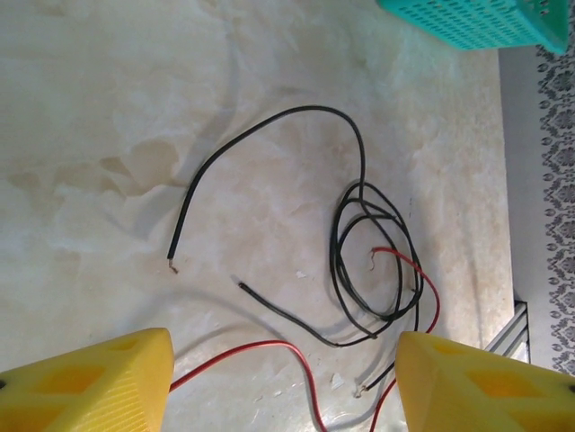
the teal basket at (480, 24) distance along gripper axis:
30.9 centimetres
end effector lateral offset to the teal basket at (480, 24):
right: 18.5 centimetres
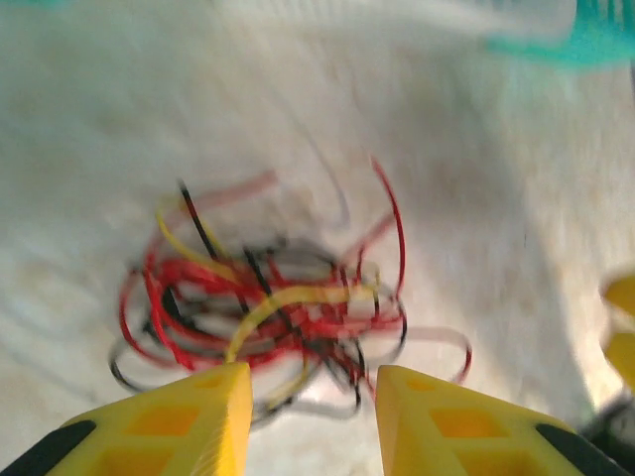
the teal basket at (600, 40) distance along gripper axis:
29.5 centimetres
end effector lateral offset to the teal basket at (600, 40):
right: 23.8 centimetres
